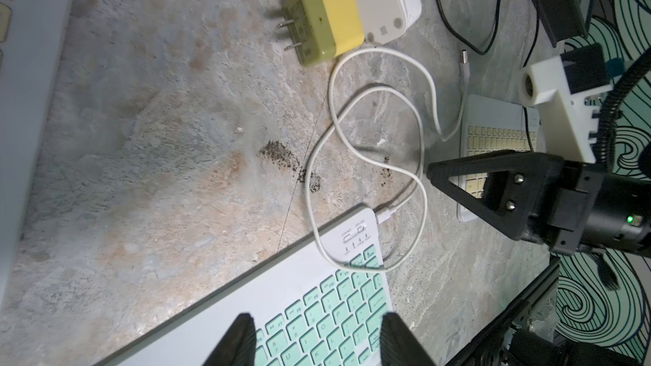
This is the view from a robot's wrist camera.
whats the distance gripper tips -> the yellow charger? 16.2 centimeters
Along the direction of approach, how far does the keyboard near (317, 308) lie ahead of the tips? 8.0 centimeters
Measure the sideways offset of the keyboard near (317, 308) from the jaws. Right: 0.1 centimeters
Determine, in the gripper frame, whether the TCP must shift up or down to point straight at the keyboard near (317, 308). Down
